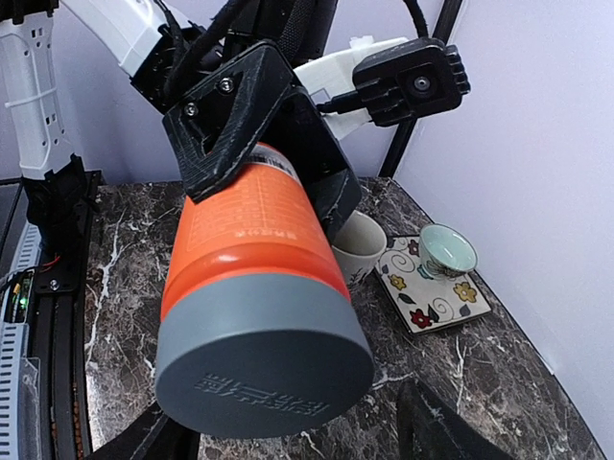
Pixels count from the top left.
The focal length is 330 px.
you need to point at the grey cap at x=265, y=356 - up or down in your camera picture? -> up
